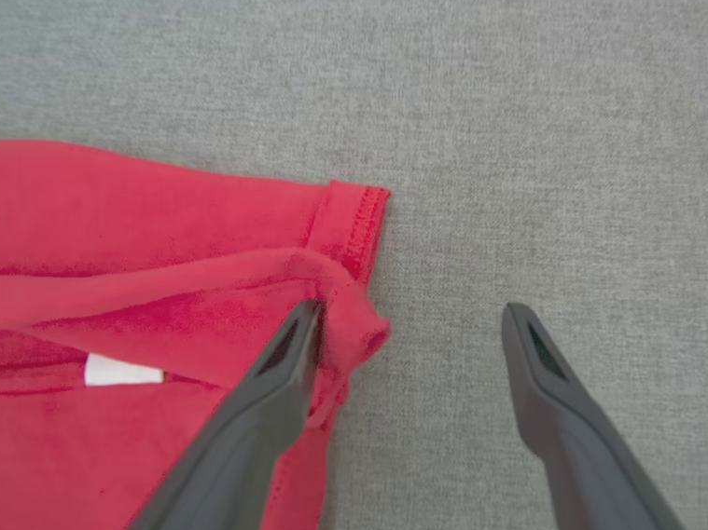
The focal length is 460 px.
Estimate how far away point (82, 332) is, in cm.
13.2
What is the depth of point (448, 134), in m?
0.153
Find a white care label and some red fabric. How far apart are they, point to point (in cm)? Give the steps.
White care label: at (105, 372), depth ≈ 13.4 cm
Red fabric: at (22, 255), depth ≈ 13.7 cm
Difference across the image ≈ 4.5 cm
Depth difference = 13.7 - 13.4 = 0.3 cm
Distance = sqrt(difference across the image^2 + depth difference^2) = sqrt(4.5^2 + 0.3^2) = 4.5 cm
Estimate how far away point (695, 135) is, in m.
0.152
